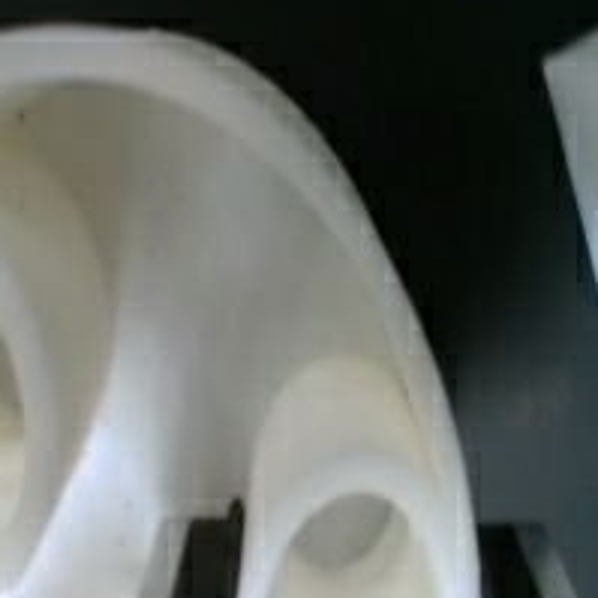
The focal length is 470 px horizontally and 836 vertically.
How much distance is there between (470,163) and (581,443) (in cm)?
4.4

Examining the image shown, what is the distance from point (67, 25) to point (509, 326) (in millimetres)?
89

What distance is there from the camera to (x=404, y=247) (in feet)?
0.304

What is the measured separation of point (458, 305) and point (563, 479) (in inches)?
1.35

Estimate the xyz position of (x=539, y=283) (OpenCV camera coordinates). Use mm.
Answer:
(49, -2, 96)

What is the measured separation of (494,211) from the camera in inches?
3.66

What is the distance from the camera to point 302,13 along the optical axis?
8.4 centimetres

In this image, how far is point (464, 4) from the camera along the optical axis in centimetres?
8.6

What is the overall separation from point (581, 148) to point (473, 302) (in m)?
0.026

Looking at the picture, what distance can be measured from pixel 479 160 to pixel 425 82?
14 mm

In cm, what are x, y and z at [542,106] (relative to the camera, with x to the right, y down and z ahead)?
(4.7, -2.1, 9.0)

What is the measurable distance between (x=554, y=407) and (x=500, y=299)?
19 millimetres

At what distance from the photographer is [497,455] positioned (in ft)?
0.331

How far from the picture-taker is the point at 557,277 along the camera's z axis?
9.6cm

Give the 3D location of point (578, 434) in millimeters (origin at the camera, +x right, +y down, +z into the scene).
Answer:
(61, 17, 101)

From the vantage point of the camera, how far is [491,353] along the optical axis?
98 millimetres

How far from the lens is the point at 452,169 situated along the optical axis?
3.59 inches

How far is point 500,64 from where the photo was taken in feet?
0.290
